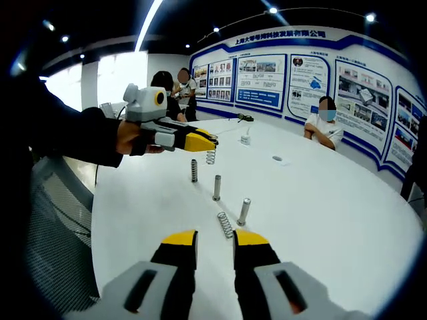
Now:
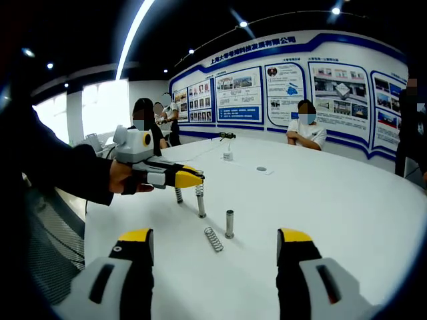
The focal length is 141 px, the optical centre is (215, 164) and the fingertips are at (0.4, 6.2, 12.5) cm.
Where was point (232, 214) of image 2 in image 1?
[249, 203]
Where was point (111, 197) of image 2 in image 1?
[119, 159]
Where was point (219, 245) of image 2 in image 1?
[231, 232]
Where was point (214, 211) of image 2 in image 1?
[229, 197]
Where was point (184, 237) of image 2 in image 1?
[196, 218]
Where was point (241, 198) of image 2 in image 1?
[256, 186]
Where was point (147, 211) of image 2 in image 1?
[159, 185]
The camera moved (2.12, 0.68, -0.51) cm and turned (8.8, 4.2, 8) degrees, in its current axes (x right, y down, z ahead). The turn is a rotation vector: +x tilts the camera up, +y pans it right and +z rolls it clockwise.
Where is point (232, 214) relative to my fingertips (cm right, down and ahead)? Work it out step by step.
Same point in image 1: (249, 203)
Lens distortion: too large to triangulate
Depth ≈ 20.5 cm
Right of the camera ≈ 2.6 cm
Down from the camera ≈ 7.6 cm
Offset = (right, down, depth) - fingertips = (2.6, 7.6, 20.5) - (0.4, 6.2, 12.5) = (2.2, 1.4, 8.0) cm
Would closing now pinch that exact spot? no
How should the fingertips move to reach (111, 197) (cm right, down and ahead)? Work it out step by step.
Same point in image 1: (119, 159)
Lens distortion: too large to triangulate
Depth ≈ 23.6 cm
Right of the camera ≈ -22.6 cm
Down from the camera ≈ 6.9 cm
Offset = (right, down, depth) - fingertips = (-22.6, 6.9, 23.6) - (0.4, 6.2, 12.5) = (-23.0, 0.7, 11.1) cm
Would closing now pinch that exact spot? no
